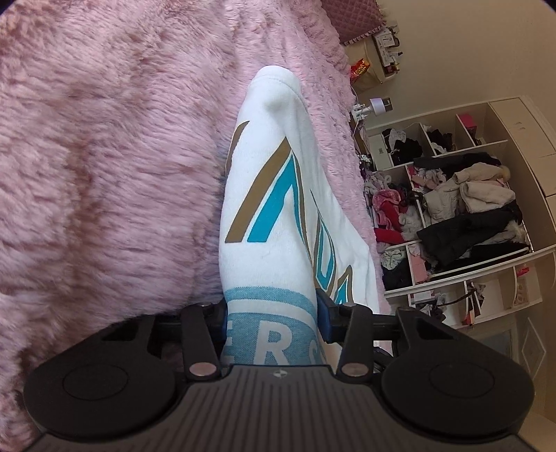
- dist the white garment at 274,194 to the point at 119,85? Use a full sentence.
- As the crow flies, the white garment at 274,194 to the point at 119,85 is 88 millimetres.
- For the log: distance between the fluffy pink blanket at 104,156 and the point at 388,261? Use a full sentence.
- A string stretched from the fluffy pink blanket at 104,156 to the point at 388,261 would measure 2154 millimetres.
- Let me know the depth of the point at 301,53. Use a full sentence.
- The point at 301,53 lies at roughly 532 millimetres from the camera.
